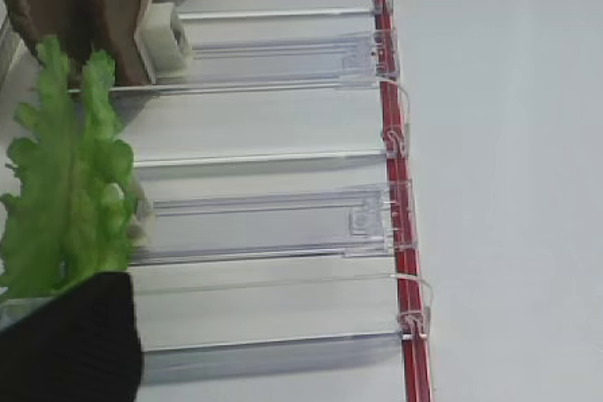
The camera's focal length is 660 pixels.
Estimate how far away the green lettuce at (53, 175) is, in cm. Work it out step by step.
Real span ≈ 4.7 cm
Endpoints: (9, 167), (133, 190)
Span in pixels = √((133 − 9)² + (190 − 167)²) = 126 px
Distance from the camera = focal length × real span ÷ span in pixels = 660 × 4.7 ÷ 126 = 24.6 cm
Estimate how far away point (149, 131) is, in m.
0.370
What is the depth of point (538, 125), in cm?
37.4
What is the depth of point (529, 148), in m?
0.364
